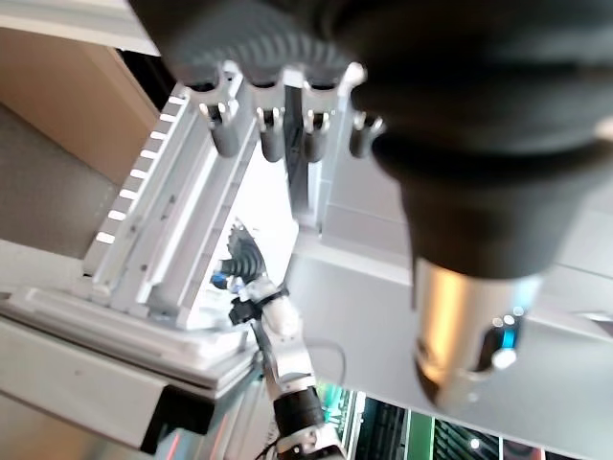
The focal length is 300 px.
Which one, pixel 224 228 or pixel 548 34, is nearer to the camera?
pixel 548 34

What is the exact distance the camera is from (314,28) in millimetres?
61

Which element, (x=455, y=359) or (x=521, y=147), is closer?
(x=521, y=147)

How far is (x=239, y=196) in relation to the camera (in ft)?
1.314

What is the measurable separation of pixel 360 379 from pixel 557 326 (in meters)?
0.690

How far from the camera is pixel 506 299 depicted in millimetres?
81

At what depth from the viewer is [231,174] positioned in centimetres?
40.5

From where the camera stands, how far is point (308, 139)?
0.596 feet

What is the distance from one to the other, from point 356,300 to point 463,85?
3.816ft

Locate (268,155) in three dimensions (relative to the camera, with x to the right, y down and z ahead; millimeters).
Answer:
(-30, -61, 201)

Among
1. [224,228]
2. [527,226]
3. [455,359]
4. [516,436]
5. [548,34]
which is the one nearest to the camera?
[548,34]

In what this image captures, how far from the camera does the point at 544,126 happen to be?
51mm

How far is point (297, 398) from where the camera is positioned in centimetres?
37.8

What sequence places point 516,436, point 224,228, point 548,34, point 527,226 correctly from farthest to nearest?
point 516,436, point 224,228, point 527,226, point 548,34

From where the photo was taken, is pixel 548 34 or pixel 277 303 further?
pixel 277 303

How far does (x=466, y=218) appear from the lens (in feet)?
0.219

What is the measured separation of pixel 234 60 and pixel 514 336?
0.115 m

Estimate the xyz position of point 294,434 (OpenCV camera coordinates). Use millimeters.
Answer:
(-23, 223, 362)

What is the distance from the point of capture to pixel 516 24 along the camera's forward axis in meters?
0.043

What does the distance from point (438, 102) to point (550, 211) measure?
0.108 feet

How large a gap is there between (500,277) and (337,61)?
0.066m

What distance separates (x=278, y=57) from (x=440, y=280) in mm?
72

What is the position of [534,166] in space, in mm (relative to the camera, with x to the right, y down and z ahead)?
(41, -15, 56)
